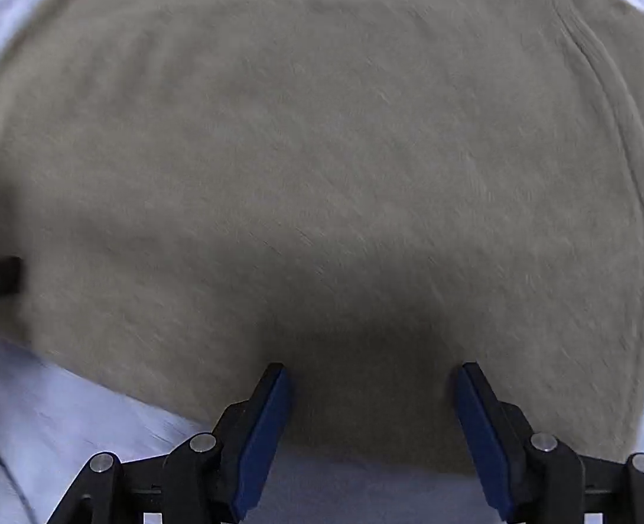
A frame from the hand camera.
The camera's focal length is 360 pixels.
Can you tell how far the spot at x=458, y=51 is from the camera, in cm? 13.5 cm.
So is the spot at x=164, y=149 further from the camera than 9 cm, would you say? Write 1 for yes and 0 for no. 1
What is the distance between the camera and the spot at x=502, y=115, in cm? 12.9 cm.
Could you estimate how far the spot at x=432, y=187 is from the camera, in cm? 12.9 cm.
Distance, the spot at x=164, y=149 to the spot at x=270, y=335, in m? 0.093 m.
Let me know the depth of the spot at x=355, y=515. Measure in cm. 11.2 cm.
